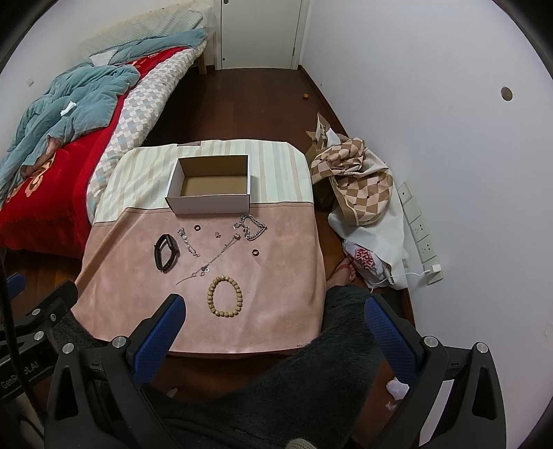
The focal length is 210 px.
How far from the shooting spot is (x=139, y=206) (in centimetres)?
44.6

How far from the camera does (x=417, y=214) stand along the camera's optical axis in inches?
29.08

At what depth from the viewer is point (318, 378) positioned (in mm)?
283

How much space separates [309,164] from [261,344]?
0.796 m

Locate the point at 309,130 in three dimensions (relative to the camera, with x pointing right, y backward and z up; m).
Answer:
(0.243, -1.370, 0.740)

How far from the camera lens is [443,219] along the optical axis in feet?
1.952

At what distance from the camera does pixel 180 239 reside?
438 millimetres

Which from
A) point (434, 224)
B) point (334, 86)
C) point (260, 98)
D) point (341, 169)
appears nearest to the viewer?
point (434, 224)

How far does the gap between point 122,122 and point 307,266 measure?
840mm

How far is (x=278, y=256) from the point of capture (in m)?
0.444

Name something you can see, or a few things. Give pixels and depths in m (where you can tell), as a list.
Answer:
- empty box (211,187): 0.505 m
- bead bracelet (225,297)

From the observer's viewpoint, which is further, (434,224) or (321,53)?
(321,53)

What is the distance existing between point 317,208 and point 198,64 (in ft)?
6.767

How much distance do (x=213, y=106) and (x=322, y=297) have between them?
162.6cm

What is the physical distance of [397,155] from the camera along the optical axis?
812 mm

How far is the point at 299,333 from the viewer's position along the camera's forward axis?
377 mm

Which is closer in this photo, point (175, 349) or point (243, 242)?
point (175, 349)

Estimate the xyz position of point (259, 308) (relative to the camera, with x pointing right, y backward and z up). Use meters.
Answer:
(-0.031, -0.392, -0.141)
